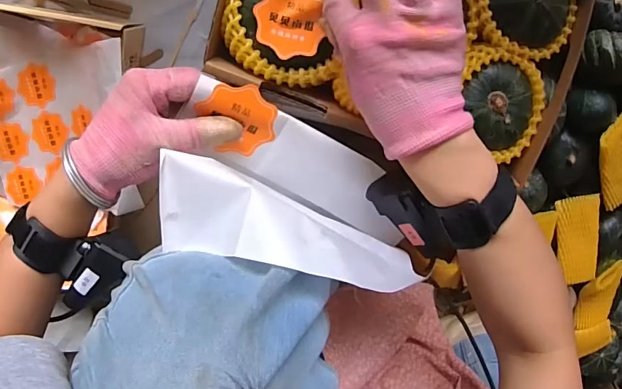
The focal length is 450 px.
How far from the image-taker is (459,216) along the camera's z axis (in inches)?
10.97

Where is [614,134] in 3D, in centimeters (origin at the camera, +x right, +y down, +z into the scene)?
(37.7, -5.3, 45.2)

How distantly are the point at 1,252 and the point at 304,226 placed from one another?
0.221 metres

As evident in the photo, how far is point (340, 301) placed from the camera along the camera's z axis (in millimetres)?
442

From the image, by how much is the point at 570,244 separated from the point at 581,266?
0.042 meters

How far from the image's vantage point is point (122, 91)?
0.899ft

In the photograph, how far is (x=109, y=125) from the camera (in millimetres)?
271

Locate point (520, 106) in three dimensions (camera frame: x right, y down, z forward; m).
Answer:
(0.186, -0.068, 0.355)

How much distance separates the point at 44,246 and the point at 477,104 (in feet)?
1.172

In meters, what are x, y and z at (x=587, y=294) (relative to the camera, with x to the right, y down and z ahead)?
(0.418, 0.162, 0.563)

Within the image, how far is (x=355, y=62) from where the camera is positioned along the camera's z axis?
0.867ft

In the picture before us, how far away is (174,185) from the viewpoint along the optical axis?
287 mm

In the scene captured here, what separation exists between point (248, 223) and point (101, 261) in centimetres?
12.0

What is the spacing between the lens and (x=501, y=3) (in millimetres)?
323

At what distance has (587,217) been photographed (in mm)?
514

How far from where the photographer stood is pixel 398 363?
1.479ft
